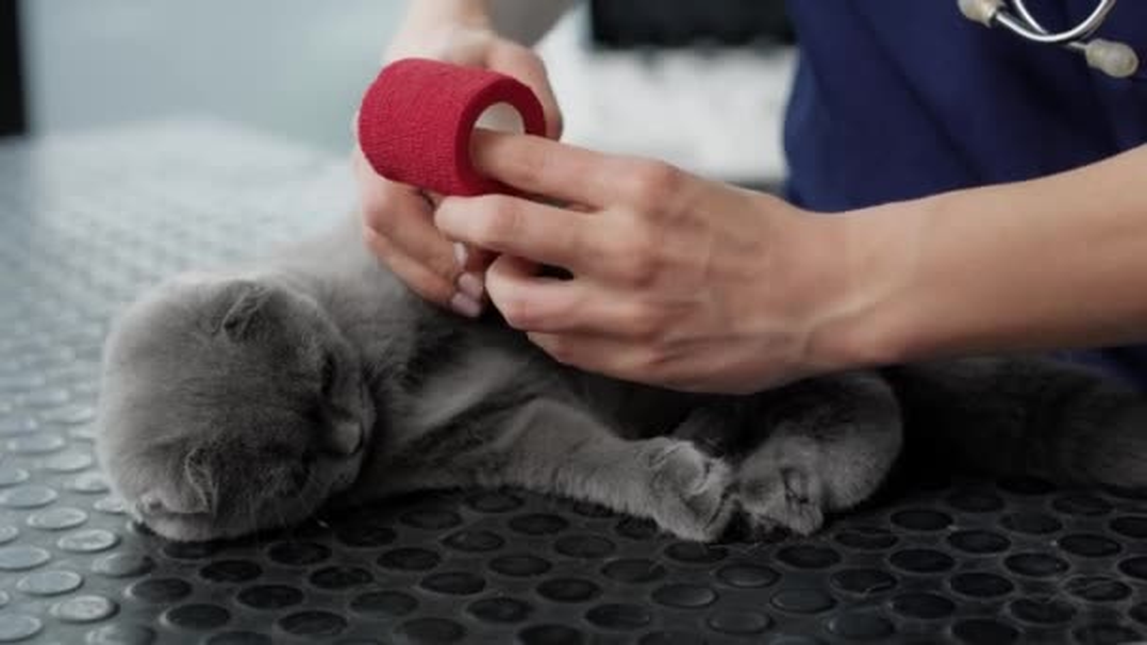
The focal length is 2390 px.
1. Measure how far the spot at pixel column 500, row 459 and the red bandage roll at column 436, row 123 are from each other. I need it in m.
0.162
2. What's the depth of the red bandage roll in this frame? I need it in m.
0.874
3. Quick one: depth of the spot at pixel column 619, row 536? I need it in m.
0.914
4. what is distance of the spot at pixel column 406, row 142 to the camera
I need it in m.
0.885
